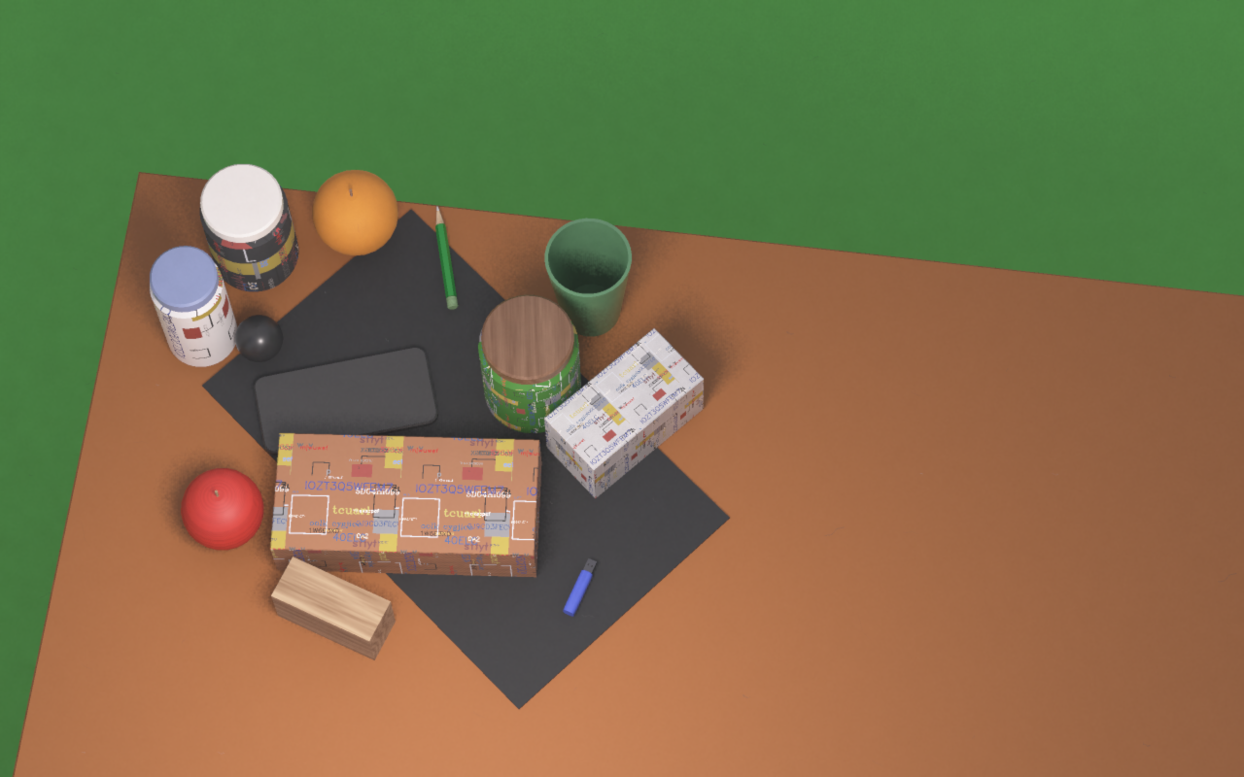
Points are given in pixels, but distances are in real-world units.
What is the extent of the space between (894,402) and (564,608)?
0.353 meters

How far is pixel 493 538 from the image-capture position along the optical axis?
108.30 inches

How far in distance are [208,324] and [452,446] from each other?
9.42 inches

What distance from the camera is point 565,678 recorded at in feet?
9.064

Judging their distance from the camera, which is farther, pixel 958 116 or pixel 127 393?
pixel 958 116

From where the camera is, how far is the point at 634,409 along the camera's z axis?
109.40 inches

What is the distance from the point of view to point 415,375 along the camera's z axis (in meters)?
2.862

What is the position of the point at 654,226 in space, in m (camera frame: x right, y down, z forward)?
(0.037, -0.182, 3.611)

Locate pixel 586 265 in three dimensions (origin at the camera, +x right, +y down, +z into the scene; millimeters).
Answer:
(-32, -110, 2872)

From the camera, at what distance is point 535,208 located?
3.622 metres

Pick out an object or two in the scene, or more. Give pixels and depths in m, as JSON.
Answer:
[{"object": "box", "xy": [624, 413], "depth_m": 2.778}]

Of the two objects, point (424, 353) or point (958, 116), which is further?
point (958, 116)

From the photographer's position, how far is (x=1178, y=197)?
11.864 ft

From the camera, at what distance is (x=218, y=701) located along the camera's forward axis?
2759 millimetres

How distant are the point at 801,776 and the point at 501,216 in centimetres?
59.2

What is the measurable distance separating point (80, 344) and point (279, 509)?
87.1cm

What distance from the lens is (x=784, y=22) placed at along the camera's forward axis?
3.709 m

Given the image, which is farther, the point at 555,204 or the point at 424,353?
the point at 555,204
